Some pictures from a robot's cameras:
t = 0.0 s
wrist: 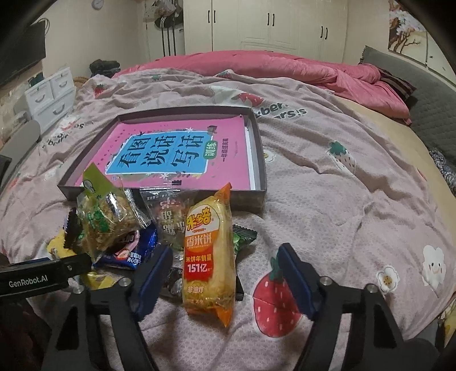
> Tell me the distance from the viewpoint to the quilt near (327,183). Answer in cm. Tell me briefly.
The quilt near (327,183) sits about 21.1 centimeters away.
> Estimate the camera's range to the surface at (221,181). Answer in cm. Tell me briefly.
About 21.9 centimeters from the camera.
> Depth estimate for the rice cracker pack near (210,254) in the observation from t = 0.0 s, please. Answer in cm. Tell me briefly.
It's roughly 11.4 centimeters from the lens.
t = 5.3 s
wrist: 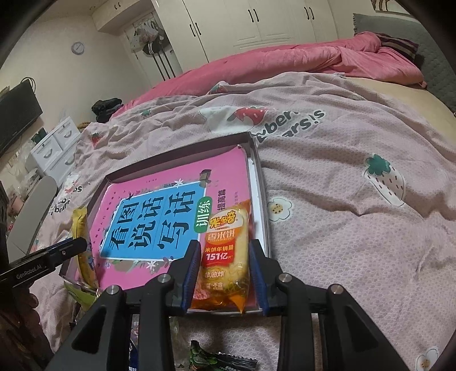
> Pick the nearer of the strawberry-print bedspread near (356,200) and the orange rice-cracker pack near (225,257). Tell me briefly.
The orange rice-cracker pack.
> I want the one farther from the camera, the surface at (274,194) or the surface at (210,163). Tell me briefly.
Probably the surface at (210,163).
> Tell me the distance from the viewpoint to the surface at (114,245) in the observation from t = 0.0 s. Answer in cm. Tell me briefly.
It's roughly 14.0 centimeters from the lens.
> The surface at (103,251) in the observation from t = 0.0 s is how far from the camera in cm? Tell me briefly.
I'd estimate 13.4 centimeters.
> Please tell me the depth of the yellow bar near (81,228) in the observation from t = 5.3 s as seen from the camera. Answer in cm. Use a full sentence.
The camera is 16.5 centimeters from the yellow bar near (81,228) in the observation from t = 5.3 s.
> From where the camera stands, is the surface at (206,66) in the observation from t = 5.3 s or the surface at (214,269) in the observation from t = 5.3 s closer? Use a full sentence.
The surface at (214,269) in the observation from t = 5.3 s is closer.
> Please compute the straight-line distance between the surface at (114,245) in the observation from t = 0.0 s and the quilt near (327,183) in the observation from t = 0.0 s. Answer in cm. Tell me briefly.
Straight line: 26.7 centimeters.
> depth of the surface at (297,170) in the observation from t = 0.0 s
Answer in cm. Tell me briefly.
Its depth is about 23.0 centimeters.
